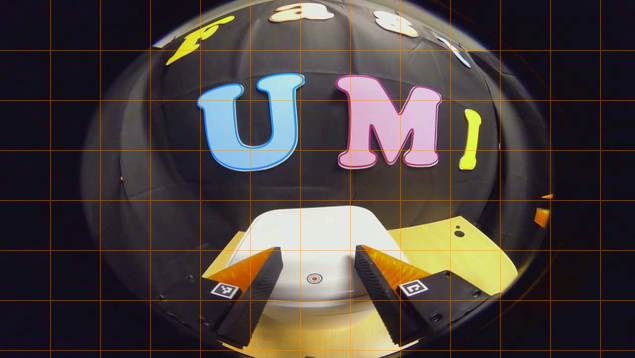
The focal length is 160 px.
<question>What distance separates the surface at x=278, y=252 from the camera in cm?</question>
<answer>14.0</answer>
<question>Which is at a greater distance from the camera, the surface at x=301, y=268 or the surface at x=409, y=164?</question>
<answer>surface at x=409, y=164</answer>
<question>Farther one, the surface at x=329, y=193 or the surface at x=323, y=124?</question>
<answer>surface at x=329, y=193</answer>
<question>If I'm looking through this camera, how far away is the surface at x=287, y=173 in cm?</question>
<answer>46.6</answer>
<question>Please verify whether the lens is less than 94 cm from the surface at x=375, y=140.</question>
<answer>Yes</answer>
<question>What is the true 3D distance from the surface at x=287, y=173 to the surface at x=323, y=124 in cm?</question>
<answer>18.9</answer>
